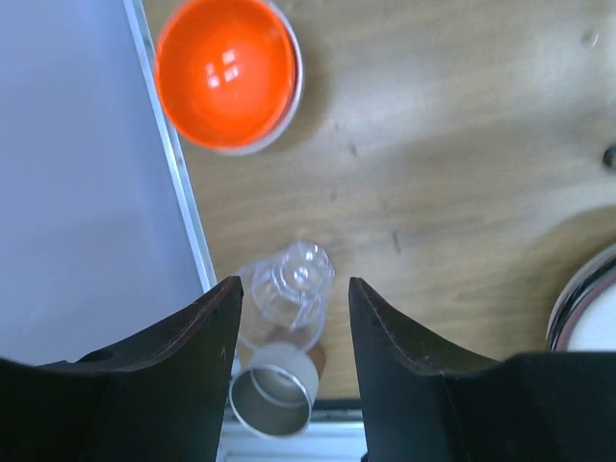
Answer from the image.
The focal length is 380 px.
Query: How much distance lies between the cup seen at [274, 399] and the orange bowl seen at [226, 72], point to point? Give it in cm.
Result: 29
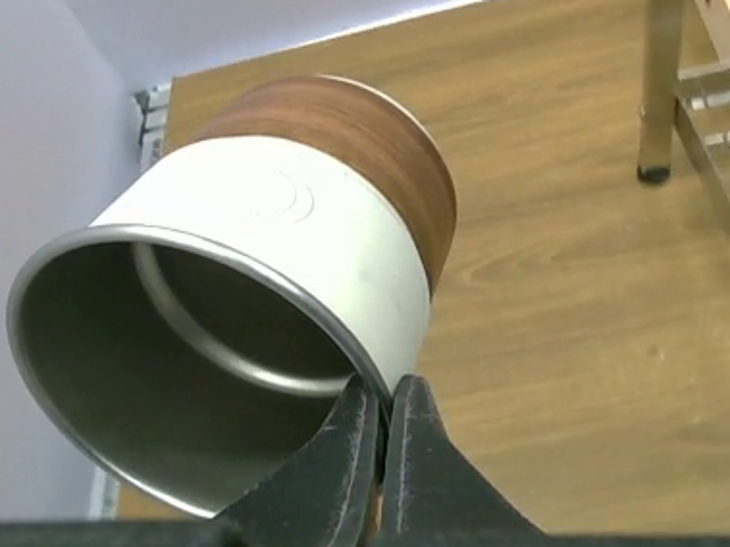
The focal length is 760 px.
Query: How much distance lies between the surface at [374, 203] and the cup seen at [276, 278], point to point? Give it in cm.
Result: 3
